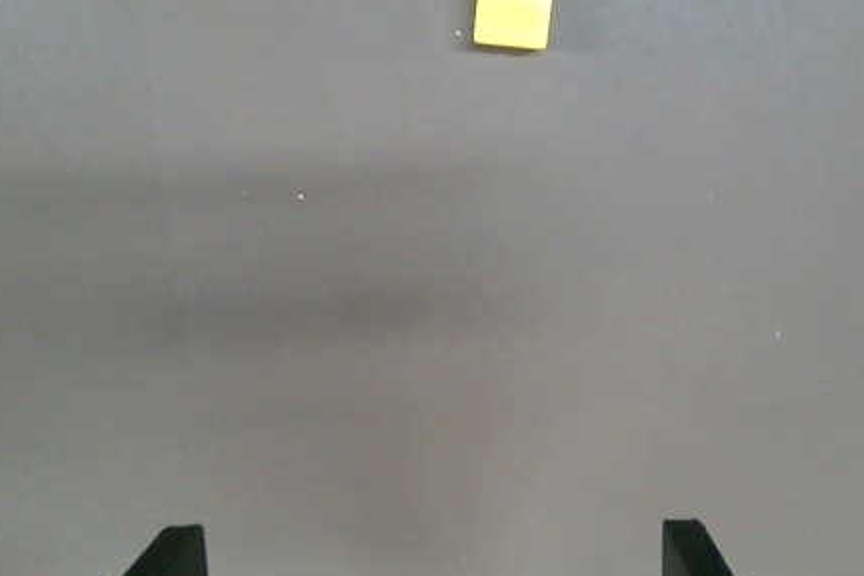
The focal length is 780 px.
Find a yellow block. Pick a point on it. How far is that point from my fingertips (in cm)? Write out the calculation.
Where the fingertips would meet: at (436, 536), depth ≈ 16.4 cm
Yellow block: at (517, 11), depth ≈ 51.5 cm
Forward = object depth - fingertip depth = 51.5 - 16.4 = 35.1 cm
Right of the fingertips ≈ 3.1 cm
Down from the fingertips ≈ -22.2 cm
Total distance = sqrt(forward^2 + right^2 + down^2) = sqrt(35.1^2 + 3.1^2 + (-22.2)^2) = 41.6 cm
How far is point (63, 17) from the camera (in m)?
0.568
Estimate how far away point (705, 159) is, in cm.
58.0
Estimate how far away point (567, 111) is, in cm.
57.5
